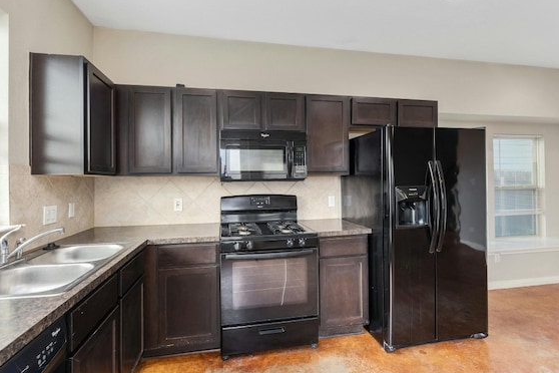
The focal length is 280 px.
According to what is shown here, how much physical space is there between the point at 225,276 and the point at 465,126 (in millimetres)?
3552

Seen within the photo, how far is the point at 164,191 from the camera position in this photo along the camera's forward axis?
2639mm

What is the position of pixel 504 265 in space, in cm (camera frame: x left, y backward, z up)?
(-282, -361, -99)

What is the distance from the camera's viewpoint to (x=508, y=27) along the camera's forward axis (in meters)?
2.58

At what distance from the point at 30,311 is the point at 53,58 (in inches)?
61.9

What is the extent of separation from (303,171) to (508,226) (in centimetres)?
330

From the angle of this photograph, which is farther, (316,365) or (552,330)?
(552,330)

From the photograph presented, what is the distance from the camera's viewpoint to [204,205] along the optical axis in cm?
272

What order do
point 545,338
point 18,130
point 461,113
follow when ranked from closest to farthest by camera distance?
point 18,130 → point 545,338 → point 461,113

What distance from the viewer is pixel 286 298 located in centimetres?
222

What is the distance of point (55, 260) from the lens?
66.1 inches

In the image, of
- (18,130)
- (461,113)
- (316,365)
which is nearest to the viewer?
(18,130)

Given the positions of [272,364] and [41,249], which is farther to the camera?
[272,364]

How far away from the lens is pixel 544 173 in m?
3.94

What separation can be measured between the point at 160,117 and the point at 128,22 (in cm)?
95

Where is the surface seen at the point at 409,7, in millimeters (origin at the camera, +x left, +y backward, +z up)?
(-1053, -2244, 1460)

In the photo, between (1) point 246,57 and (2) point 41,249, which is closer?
(2) point 41,249

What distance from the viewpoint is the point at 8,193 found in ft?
4.96

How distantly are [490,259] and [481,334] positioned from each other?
4.82ft

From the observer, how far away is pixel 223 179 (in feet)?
7.79

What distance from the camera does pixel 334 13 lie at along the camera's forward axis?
2.32 m

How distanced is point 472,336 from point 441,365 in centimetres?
56

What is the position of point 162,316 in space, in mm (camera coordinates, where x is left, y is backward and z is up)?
(870, -2056, -960)
